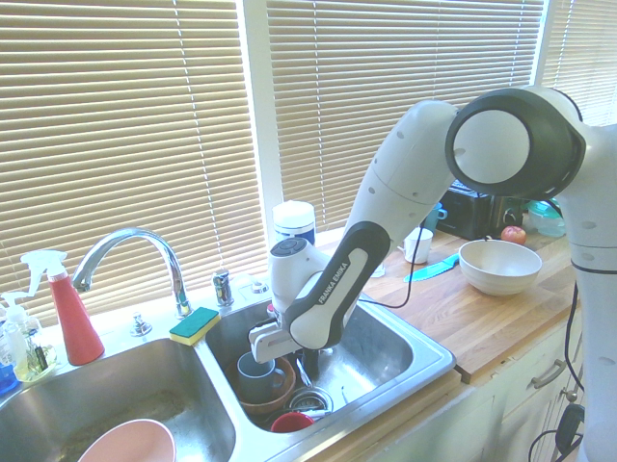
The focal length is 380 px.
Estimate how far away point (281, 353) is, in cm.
78.3
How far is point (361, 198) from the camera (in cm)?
53.0
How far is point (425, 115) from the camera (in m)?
0.456
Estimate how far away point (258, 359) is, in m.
0.764
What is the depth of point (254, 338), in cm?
75.1
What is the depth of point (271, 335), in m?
0.749
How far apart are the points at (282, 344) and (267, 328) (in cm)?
5.0
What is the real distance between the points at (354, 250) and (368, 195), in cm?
7.7
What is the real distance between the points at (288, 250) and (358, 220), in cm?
18.9
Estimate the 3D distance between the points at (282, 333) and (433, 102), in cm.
50.8
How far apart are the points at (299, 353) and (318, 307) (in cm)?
28.6
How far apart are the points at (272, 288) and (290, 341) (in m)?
0.140
